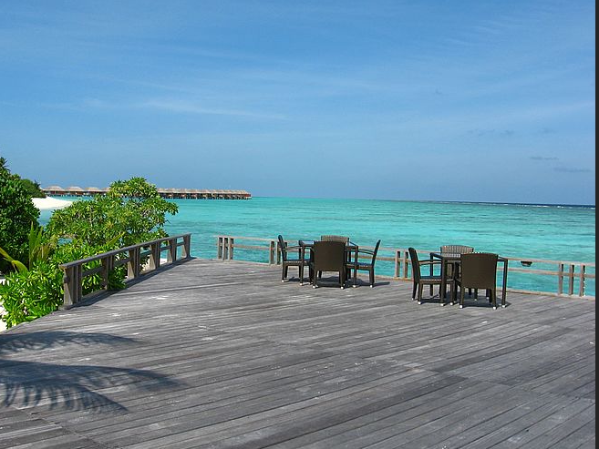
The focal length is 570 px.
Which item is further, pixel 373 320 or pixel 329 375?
pixel 373 320

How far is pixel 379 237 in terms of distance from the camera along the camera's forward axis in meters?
54.4

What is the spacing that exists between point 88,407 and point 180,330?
2662 millimetres

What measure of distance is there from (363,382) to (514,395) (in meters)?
1.20

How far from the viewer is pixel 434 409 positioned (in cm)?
433

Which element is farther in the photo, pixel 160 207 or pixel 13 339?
pixel 160 207

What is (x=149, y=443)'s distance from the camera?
347 cm

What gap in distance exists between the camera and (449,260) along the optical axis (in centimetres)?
912

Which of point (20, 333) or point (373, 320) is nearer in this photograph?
point (20, 333)

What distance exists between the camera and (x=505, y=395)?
187 inches

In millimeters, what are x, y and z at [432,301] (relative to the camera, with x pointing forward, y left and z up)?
(9386, -2120, -1223)

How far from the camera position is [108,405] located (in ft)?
13.4

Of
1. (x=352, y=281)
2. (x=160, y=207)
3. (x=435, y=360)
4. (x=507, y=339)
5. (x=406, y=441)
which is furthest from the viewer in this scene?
(x=160, y=207)

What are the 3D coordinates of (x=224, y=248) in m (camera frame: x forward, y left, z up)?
(15.62, 2.05, -0.65)

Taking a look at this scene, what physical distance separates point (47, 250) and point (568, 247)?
156 feet

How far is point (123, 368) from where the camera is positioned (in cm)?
503

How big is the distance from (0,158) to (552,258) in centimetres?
3739

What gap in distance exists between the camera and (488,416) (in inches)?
167

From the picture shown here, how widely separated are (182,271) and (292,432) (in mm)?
9106

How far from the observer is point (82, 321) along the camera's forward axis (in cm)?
695

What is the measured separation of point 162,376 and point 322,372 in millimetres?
1394

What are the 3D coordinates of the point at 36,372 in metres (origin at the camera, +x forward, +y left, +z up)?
(4.82, 2.25, -1.28)

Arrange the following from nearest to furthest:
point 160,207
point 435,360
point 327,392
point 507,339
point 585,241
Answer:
point 327,392 < point 435,360 < point 507,339 < point 160,207 < point 585,241
